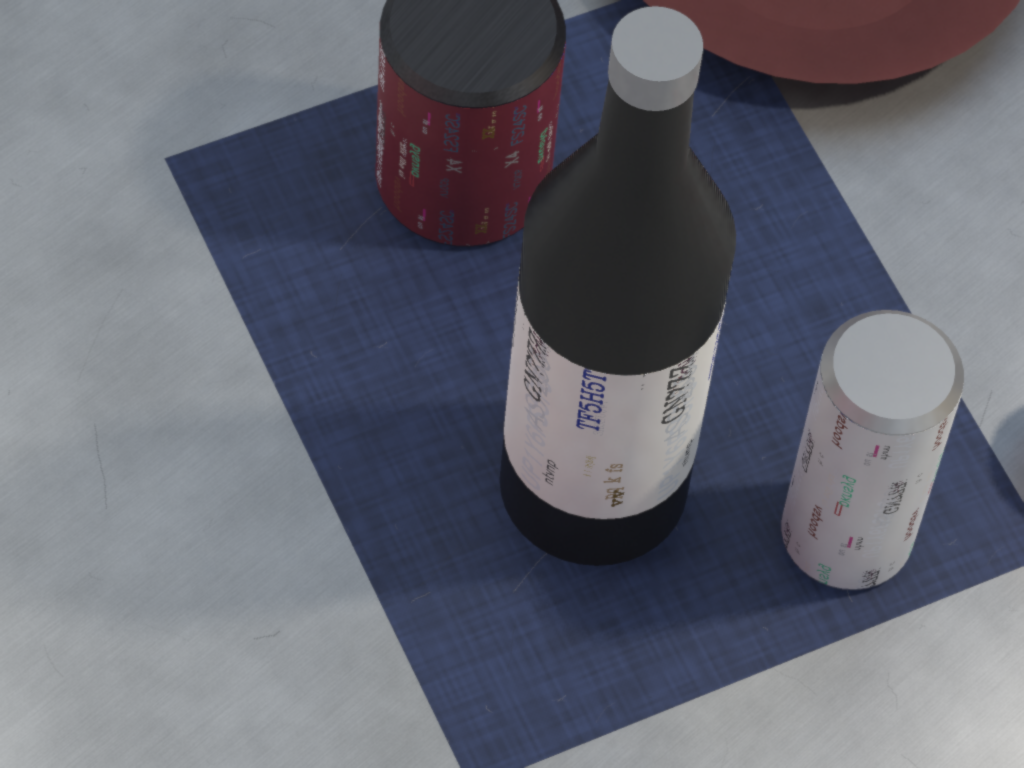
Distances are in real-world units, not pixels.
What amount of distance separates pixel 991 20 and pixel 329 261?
0.30 metres

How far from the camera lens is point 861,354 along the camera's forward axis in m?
1.29

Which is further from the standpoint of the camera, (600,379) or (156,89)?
(156,89)

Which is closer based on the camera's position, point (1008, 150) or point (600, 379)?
point (600, 379)

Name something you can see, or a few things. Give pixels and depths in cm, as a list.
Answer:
- bottle (618, 313): 122.6 cm

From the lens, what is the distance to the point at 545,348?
49.90 inches

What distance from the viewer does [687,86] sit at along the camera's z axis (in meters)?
1.15

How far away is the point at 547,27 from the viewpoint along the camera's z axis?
1.39 meters

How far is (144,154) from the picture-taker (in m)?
1.48

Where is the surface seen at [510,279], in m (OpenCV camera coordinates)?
(-0.001, -0.043, 1.455)

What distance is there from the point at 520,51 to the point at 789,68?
0.16m

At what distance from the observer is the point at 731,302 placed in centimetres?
145.4

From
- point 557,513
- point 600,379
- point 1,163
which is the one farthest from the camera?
point 1,163

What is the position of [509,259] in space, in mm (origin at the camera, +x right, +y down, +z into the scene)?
(-1, -52, 1460)

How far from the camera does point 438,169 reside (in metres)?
1.41

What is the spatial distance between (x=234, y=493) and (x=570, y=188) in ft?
0.82

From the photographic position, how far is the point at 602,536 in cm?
136.8

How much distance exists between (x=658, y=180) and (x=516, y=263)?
0.892ft
